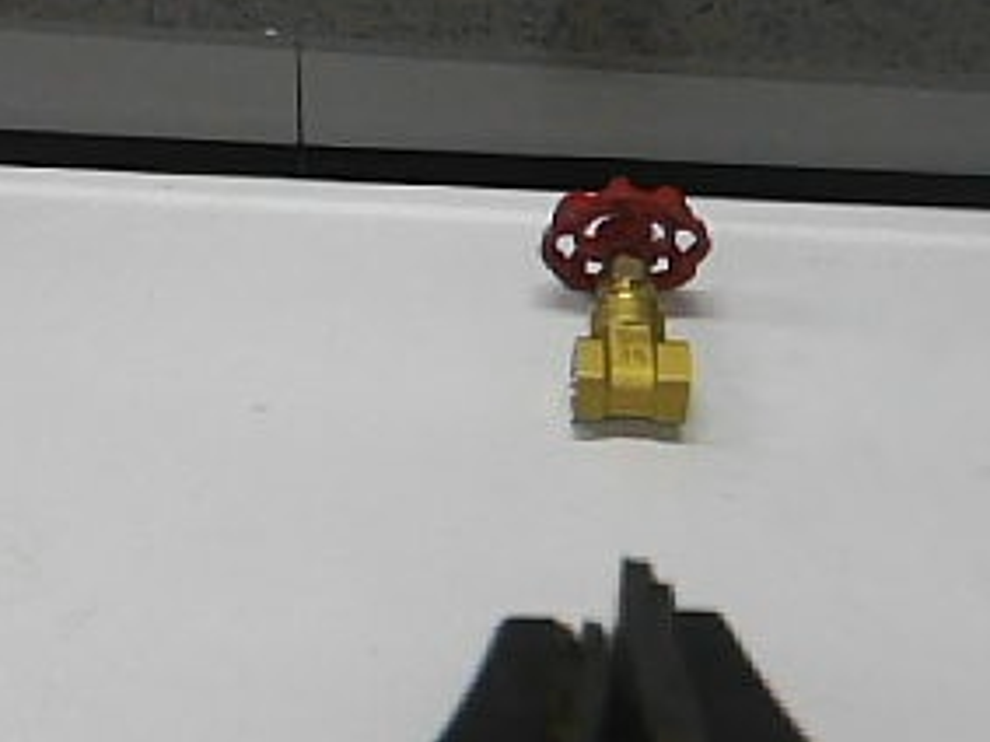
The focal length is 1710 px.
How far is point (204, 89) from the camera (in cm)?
57.8
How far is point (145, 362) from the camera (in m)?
0.511
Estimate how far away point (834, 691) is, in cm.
43.4
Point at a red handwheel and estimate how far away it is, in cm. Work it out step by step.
Pixel: (620, 218)
Endpoints: (547, 232), (708, 232)
Apparent size = 708 − 547 = 161 px
Physical size ≈ 5.0 cm
Distance from the camera = focal length × physical size / apparent size = 1710 × 5.0 / 161 = 53.1 cm
